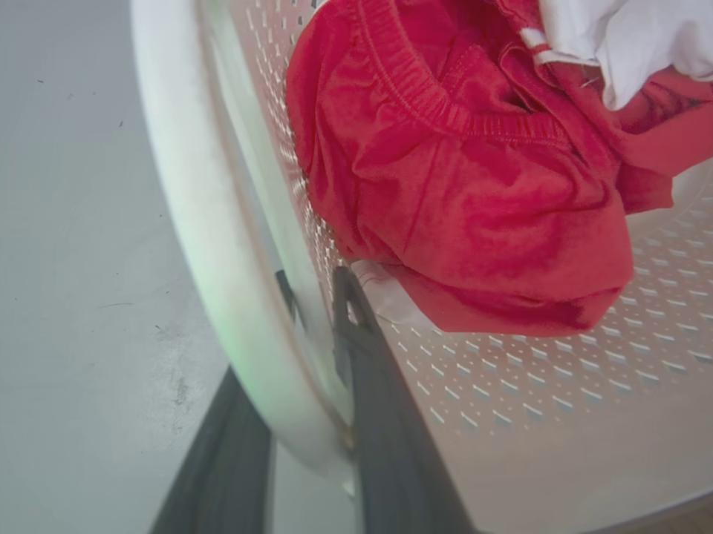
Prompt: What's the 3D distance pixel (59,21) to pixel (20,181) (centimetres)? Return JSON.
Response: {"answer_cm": 10.4}

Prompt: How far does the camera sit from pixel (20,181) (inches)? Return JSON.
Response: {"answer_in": 8.5}

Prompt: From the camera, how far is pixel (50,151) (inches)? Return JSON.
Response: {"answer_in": 8.4}

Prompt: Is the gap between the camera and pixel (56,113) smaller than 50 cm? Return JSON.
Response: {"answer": true}

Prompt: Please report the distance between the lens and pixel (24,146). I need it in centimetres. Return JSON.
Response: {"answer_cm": 21.1}

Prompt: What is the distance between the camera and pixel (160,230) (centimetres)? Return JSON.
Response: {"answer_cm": 21.5}

